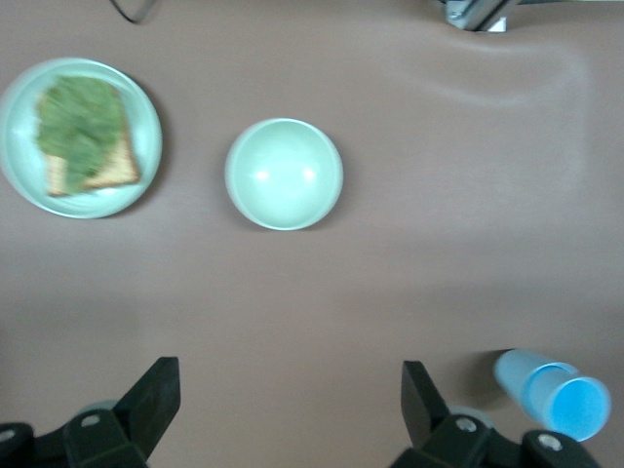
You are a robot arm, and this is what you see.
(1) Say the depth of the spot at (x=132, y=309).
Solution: 51.2 cm.
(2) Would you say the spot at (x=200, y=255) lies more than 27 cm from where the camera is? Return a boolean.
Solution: True
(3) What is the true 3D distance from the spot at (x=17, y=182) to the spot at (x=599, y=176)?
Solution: 78.2 cm.
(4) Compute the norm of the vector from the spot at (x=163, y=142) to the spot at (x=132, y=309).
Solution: 22.9 cm.
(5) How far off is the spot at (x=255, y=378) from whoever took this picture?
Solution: 52.4 cm.
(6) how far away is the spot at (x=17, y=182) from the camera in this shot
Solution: 47.3 cm.
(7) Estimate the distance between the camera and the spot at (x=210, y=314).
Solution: 51.7 cm.
